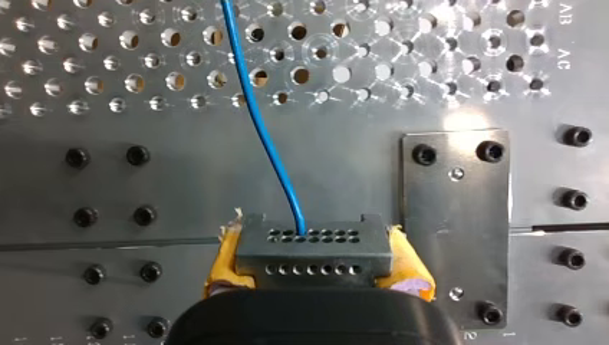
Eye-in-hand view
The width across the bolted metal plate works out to 5.0 centimeters.
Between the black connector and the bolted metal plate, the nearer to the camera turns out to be the black connector.
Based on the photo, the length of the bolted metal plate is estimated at 9.3 centimeters.
